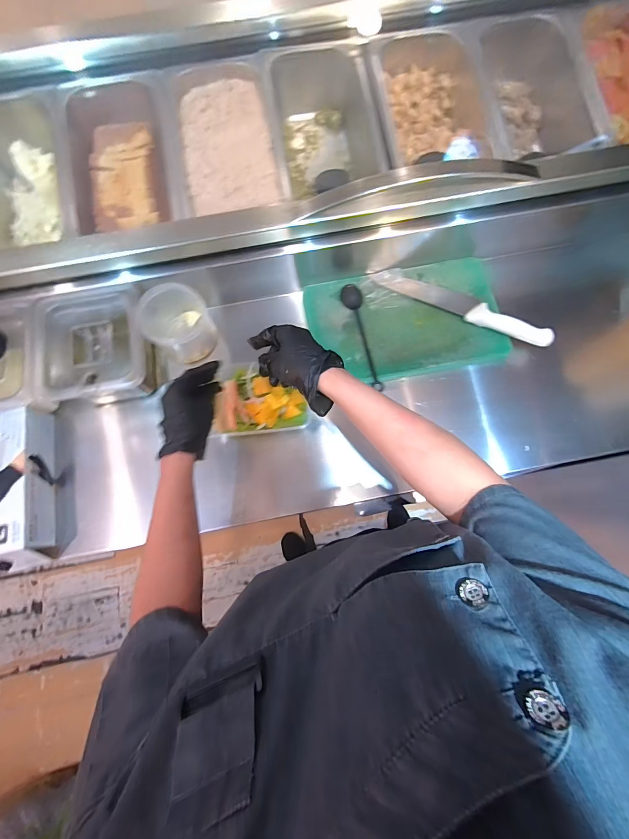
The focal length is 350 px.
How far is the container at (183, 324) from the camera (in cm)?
57.7
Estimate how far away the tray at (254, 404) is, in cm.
53.4
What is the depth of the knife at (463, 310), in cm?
58.5
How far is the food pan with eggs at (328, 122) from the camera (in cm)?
60.2
